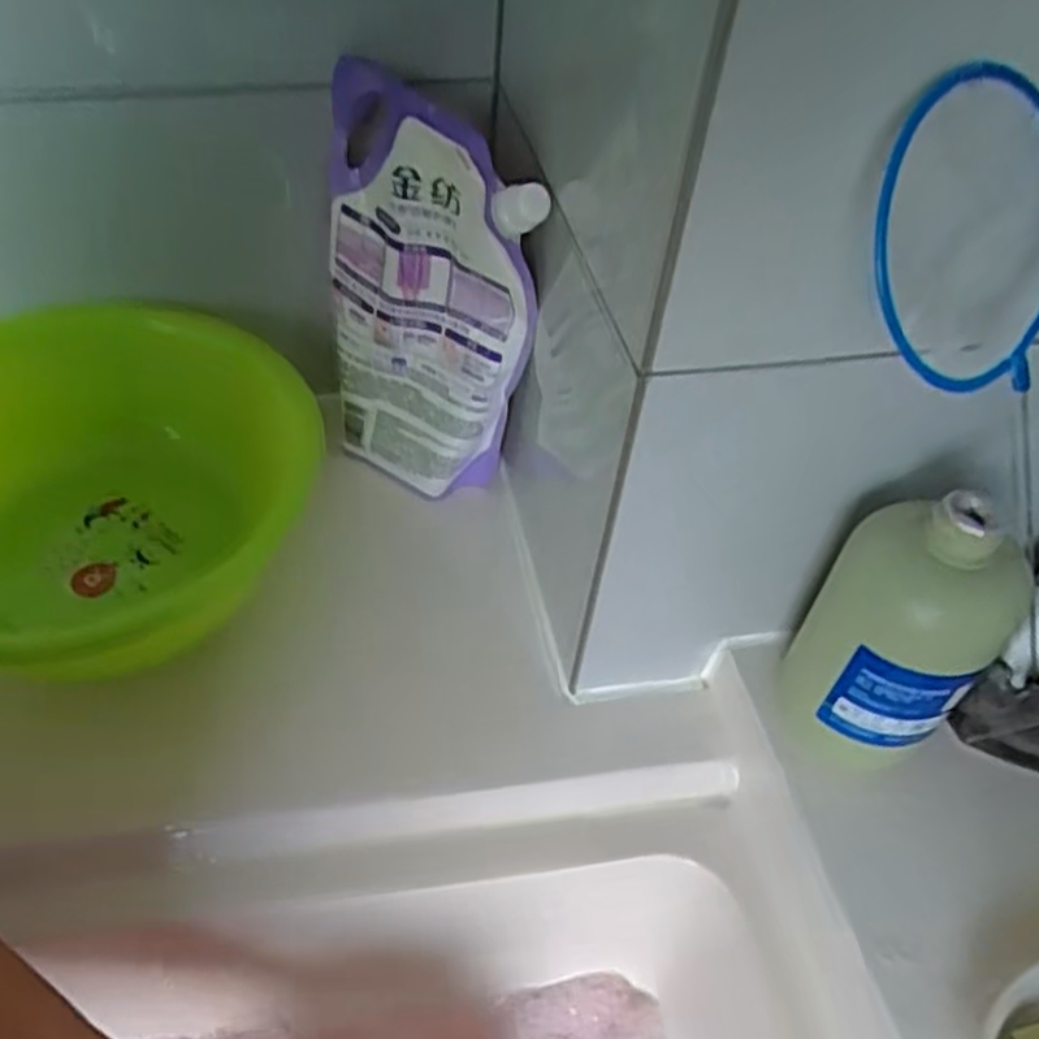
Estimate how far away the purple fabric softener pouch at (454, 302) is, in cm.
55.6
